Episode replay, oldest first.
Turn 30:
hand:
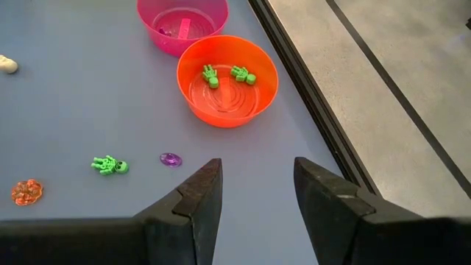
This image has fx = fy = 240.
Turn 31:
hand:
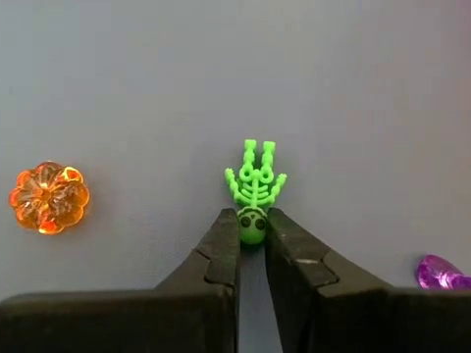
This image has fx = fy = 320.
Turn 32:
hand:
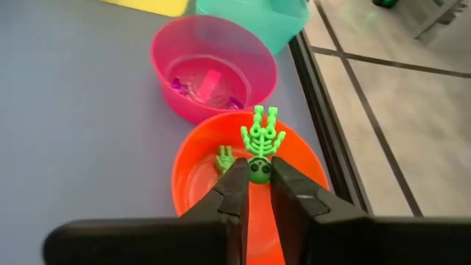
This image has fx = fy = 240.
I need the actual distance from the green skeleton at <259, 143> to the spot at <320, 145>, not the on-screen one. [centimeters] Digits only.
18.0
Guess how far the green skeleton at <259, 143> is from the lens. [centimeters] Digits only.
10.5
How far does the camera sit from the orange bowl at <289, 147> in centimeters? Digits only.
20.7
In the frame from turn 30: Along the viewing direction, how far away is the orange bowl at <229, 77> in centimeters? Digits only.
32.5
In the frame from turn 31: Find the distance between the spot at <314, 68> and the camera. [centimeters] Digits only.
12.5
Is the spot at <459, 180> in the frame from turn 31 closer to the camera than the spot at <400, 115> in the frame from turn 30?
yes
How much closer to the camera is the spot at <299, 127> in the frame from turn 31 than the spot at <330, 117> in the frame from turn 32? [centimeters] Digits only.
15.3
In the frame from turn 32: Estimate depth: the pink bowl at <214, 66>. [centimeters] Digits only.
26.9
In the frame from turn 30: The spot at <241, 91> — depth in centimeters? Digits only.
32.0
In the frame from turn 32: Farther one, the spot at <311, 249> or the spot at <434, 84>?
spot at <434, 84>
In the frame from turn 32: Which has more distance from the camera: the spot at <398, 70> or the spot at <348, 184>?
spot at <398, 70>
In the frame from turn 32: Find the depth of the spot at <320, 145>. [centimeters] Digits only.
26.3
